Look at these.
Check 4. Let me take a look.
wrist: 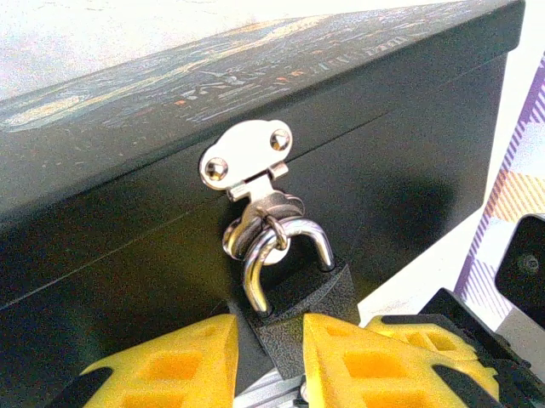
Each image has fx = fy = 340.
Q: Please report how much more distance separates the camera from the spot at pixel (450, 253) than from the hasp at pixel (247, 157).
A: 484 mm
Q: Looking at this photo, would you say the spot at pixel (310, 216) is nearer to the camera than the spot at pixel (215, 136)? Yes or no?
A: no
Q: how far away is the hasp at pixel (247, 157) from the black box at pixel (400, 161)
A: 58 mm
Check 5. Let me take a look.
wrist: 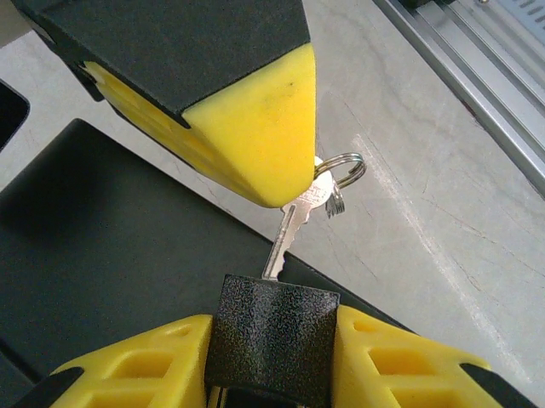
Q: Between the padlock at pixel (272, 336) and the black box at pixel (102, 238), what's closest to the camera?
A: the padlock
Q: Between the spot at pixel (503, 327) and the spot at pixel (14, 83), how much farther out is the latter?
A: 108 mm
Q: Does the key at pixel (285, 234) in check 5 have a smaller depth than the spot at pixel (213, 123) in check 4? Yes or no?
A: no
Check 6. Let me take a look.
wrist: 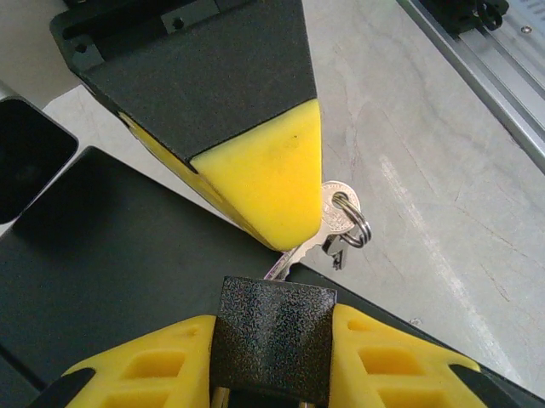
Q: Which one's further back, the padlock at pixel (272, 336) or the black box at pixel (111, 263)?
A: the black box
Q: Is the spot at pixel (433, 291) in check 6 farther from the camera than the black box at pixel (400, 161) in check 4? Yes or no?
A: yes
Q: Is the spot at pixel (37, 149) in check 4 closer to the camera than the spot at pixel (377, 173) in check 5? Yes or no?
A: yes
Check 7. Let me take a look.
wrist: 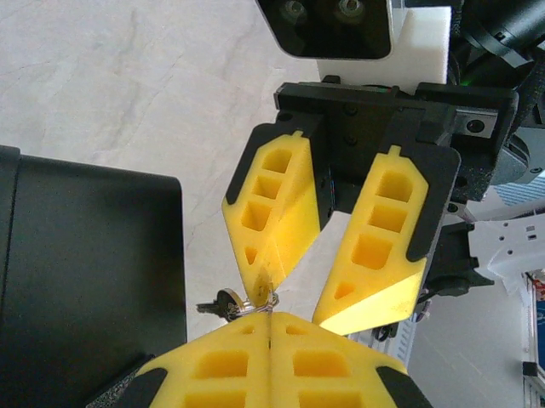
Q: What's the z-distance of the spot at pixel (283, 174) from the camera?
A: 127 mm
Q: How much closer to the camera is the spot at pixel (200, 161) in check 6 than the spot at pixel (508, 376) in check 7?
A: 602 mm
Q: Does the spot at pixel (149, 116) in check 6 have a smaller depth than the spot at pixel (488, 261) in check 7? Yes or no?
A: yes
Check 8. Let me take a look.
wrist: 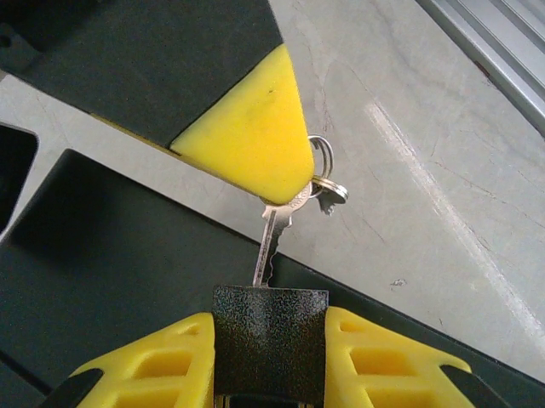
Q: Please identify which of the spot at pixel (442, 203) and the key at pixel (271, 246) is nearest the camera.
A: the key at pixel (271, 246)
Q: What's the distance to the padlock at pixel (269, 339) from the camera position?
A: 85 mm
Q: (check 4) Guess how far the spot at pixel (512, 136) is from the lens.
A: 553 mm
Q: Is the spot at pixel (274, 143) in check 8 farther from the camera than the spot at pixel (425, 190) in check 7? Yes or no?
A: no
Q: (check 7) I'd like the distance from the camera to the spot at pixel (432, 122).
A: 115 mm
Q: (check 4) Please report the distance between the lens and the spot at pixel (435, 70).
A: 97 mm
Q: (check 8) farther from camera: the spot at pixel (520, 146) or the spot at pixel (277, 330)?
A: the spot at pixel (520, 146)
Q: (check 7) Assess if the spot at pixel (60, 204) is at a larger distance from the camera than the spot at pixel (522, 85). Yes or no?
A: no
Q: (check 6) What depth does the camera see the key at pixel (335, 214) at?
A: 103 mm
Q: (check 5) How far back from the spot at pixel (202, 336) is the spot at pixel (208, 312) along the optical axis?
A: 24 mm
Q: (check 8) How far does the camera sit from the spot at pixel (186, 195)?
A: 307 mm
